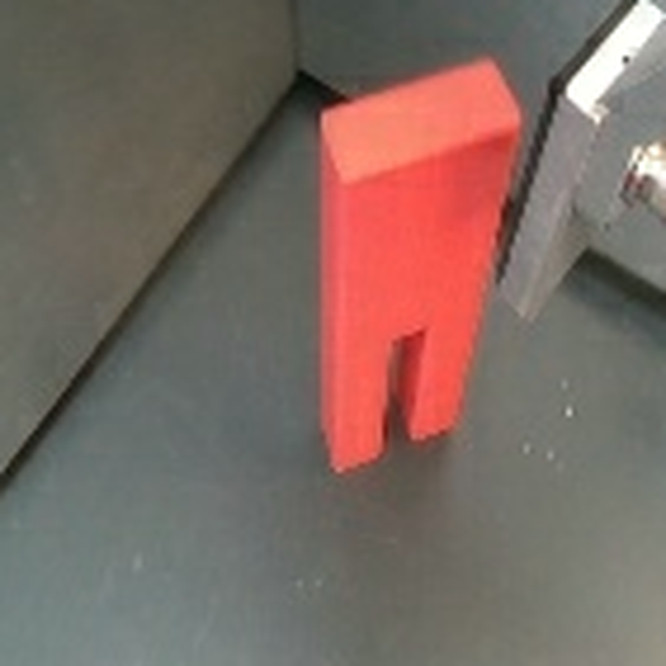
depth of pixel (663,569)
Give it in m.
0.219 meters.
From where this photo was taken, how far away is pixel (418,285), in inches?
7.0 inches.
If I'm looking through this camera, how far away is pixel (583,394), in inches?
9.5 inches.
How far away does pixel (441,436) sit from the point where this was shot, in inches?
9.2 inches.
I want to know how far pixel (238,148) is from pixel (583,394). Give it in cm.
13.5 centimeters.
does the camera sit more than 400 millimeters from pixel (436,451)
No.
